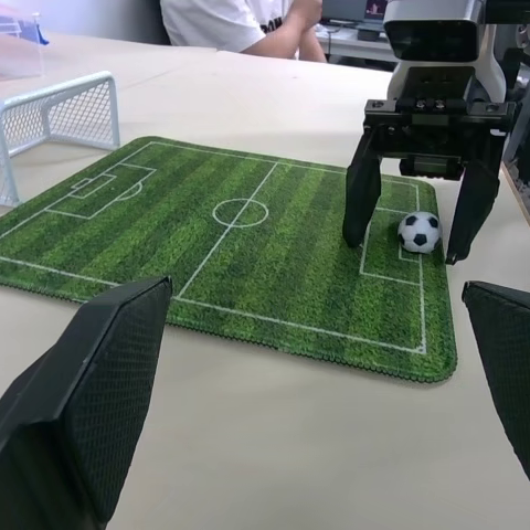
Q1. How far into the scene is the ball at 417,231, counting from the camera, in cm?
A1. 23.4 centimeters.

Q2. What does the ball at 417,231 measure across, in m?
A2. About 0.023 meters.

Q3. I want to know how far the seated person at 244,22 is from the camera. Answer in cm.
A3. Close to 112.5 centimeters.

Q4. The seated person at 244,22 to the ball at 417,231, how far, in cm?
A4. Roughly 109.8 centimeters in a straight line.

